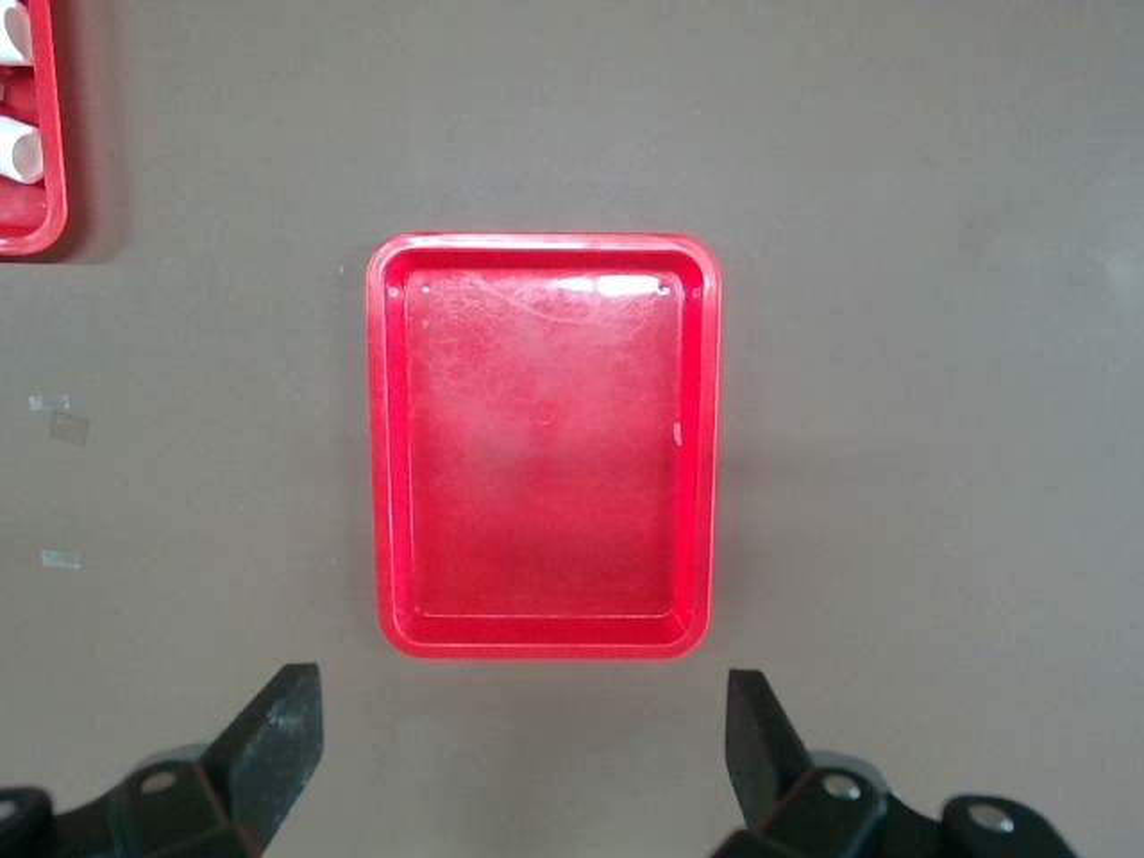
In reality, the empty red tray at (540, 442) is 26.7cm wide.
